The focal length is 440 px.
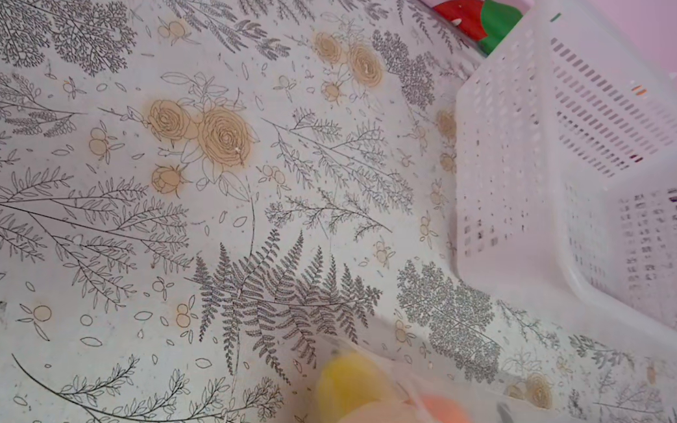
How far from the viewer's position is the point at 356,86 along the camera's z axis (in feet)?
1.355

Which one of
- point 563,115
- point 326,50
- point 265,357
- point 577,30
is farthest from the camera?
point 563,115

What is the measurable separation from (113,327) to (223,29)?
0.729ft

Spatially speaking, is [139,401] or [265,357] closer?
[139,401]

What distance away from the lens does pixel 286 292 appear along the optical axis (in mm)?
299

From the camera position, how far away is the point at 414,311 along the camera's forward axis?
37.7cm

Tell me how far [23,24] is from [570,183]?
1.916 ft

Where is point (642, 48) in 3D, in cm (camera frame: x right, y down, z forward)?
(32.8, -16.5, 62.7)

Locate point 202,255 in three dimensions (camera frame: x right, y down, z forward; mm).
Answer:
(-87, 26, 265)

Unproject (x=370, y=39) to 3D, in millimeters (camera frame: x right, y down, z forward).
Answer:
(21, -145, 444)

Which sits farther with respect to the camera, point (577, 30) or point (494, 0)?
point (494, 0)

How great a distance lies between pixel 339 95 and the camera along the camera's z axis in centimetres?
39.5

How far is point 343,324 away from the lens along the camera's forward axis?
324mm

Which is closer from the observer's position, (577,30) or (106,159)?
(106,159)

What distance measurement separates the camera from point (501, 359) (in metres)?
0.434

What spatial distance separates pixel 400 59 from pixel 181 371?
0.351 metres

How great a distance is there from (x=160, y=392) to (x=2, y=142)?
157mm

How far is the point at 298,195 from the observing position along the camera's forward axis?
33.3 cm

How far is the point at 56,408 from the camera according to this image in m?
0.185

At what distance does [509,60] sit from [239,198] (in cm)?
26.1

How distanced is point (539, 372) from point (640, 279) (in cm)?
20.8

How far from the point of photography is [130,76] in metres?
0.269

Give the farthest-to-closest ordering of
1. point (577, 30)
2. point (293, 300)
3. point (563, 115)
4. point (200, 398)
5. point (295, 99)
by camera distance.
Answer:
point (563, 115), point (577, 30), point (295, 99), point (293, 300), point (200, 398)
